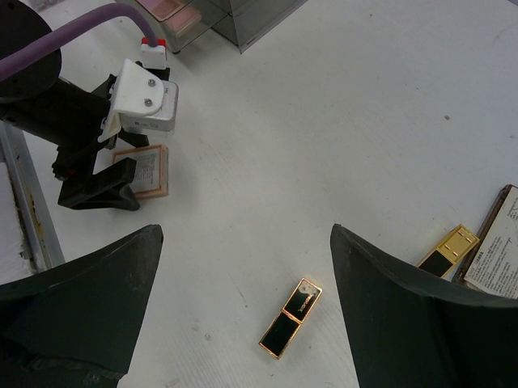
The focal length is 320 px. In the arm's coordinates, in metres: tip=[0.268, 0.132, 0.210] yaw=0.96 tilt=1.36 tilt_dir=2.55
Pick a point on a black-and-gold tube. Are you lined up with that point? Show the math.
Black-and-gold tube: pixel (290, 318)
Going straight down, the gripper lands at: (269, 301)
Offset right in the picture ≈ 0.020 m
Offset up in the picture ≈ -0.019 m
Picture right, in the arm's axes = (cos(yaw), sin(yaw)) = (cos(0.96), sin(0.96)) = (0.574, 0.819)
Picture up, in the arm's axes = (-sin(yaw), cos(yaw)) = (-0.819, 0.574)
Move = offset right * picture right + offset up * picture up = 0.020 * (0.574, 0.819) + (-0.019) * (-0.819, 0.574) = (0.027, 0.005) m
Target = tip + move = (0.268, 0.132) + (0.027, 0.005) = (0.295, 0.137) m
Length of the move = sqrt(0.027^2 + 0.005^2) = 0.027 m
Lined up (within 0.02 m)? 0.027 >= 0.02, so no
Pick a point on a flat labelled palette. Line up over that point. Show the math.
Flat labelled palette: pixel (498, 255)
Going straight down, the gripper lands at: (269, 301)
Offset right in the picture ≈ 0.226 m
Offset up in the picture ≈ 0.038 m
Picture right, in the arm's axes = (cos(yaw), sin(yaw)) = (cos(0.96), sin(0.96)) = (0.574, 0.819)
Picture up, in the arm's axes = (-sin(yaw), cos(yaw)) = (-0.819, 0.574)
Move = offset right * picture right + offset up * picture up = 0.226 * (0.574, 0.819) + 0.038 * (-0.819, 0.574) = (0.099, 0.207) m
Target = tip + move = (0.268, 0.132) + (0.099, 0.207) = (0.367, 0.339) m
Length of the move = sqrt(0.099^2 + 0.207^2) = 0.229 m
Lined up before the move (within 0.02 m)? 0.229 >= 0.02, so no
